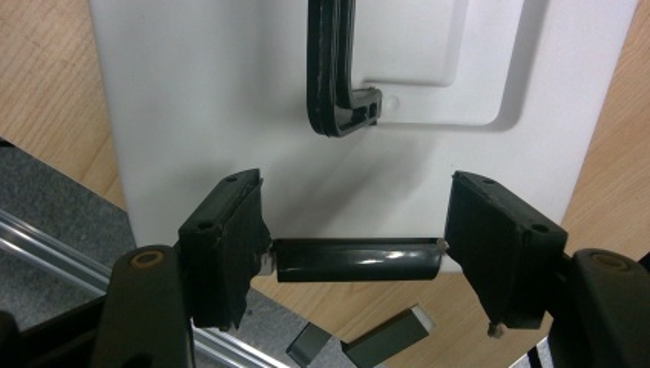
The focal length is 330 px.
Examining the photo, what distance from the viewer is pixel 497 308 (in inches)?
3.11

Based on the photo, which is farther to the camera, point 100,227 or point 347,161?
point 100,227

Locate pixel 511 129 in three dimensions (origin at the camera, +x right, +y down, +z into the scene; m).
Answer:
(0.069, -0.020, 0.123)

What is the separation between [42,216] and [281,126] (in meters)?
0.892

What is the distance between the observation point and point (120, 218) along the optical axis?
0.766 meters

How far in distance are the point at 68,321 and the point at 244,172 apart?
0.066m

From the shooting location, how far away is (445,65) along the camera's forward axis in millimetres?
116

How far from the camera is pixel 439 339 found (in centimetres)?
18.9

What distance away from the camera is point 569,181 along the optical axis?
13.1 cm

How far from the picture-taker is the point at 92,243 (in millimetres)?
777

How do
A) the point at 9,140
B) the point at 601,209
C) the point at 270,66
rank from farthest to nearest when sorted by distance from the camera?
the point at 601,209 → the point at 9,140 → the point at 270,66

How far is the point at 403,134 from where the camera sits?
121mm

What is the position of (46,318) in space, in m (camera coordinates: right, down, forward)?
(-0.705, 0.339, 0.836)

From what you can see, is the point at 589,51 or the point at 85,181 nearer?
the point at 589,51

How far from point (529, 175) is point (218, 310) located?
4.79 inches

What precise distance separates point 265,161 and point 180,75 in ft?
0.130

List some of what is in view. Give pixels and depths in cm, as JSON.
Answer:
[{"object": "white flat plastic lid", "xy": [215, 98], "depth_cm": 11.1}, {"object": "black latch clip", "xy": [356, 259], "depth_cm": 13.3}]

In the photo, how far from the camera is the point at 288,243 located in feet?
0.429
